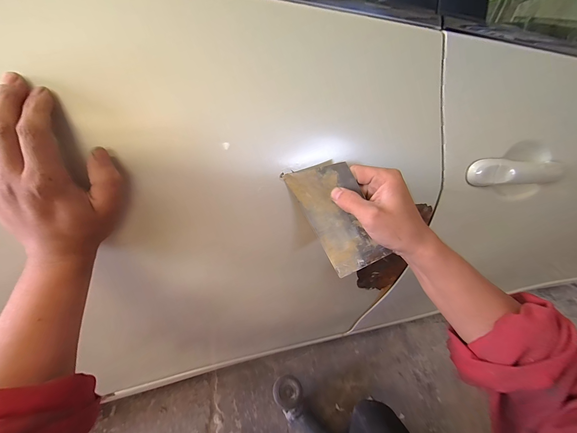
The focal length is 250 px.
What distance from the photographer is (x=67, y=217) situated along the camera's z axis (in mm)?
226

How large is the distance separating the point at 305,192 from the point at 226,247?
62.5 cm

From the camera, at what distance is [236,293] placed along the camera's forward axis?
87.7 cm

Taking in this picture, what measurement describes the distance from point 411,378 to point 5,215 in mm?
1181

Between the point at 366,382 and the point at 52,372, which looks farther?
the point at 366,382

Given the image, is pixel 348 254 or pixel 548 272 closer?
pixel 348 254

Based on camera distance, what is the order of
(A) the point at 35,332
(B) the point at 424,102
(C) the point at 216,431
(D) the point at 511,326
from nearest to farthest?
(A) the point at 35,332
(D) the point at 511,326
(B) the point at 424,102
(C) the point at 216,431

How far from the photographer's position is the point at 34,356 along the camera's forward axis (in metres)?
0.197

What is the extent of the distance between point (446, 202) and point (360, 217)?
197.3cm

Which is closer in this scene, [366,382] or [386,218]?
[386,218]

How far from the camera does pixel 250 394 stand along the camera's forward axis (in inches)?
33.67

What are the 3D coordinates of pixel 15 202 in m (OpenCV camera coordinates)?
(-0.233, -0.012, 0.212)

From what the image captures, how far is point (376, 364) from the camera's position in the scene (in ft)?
3.152

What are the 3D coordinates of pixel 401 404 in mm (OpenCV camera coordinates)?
(397, 659, 872)

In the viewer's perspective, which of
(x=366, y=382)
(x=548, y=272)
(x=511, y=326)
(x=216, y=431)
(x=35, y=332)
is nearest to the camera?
(x=35, y=332)

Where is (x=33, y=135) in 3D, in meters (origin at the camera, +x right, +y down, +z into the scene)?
(-0.206, -0.066, 0.201)

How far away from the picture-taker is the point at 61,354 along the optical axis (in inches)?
8.52

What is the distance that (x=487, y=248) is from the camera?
169.8 cm

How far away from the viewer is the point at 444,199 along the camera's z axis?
1.852 m

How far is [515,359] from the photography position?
0.244m

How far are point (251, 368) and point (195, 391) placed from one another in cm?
19.6

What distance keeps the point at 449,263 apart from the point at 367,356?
888 millimetres

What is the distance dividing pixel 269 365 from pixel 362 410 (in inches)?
16.19
